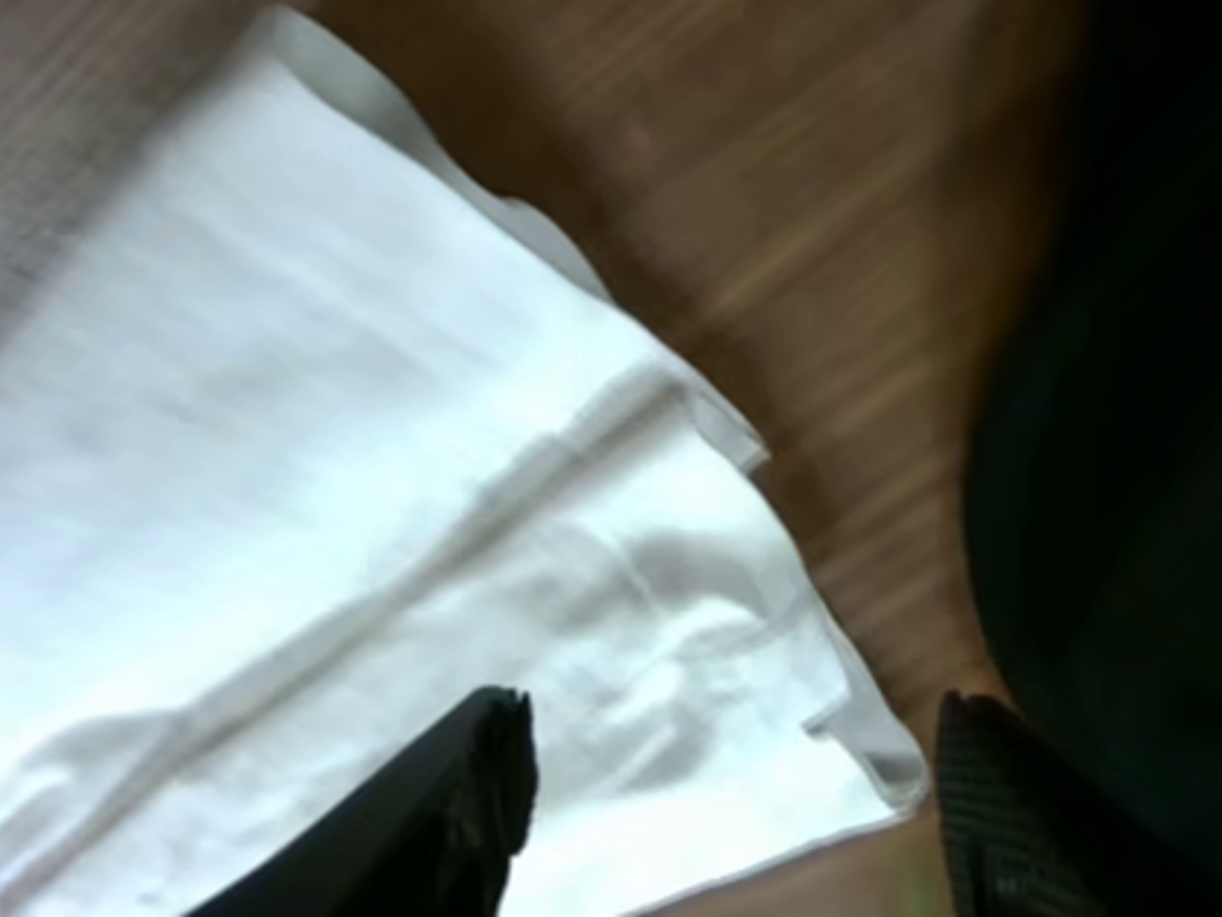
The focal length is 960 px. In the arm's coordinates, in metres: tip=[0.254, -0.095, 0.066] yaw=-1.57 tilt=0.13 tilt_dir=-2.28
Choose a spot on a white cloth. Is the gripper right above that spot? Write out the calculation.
White cloth: at (327, 486)
Spot straight below the gripper: (691, 373)
Error right in the picture ~ -0.062 m
Error up in the picture ~ -0.019 m
Picture right, in the arm's axes = (cos(yaw), sin(yaw)) = (cos(-1.57), sin(-1.57)) = (0.001, -1.000)
Picture up, in the arm's axes = (-sin(yaw), cos(yaw)) = (1.000, 0.001)
Move = error right * picture right + error up * picture up = -0.062 * (0.001, -1.000) + (-0.019) * (1.000, 0.001) = (-0.019, 0.062) m
Target = tip + move = (0.254, -0.095) + (-0.019, 0.062) = (0.235, -0.033) m
Length of the move = sqrt((-0.019)**2 + 0.062**2) = 0.065 m
Lined up (within 0.02 m)? 0.065 >= 0.02, so no
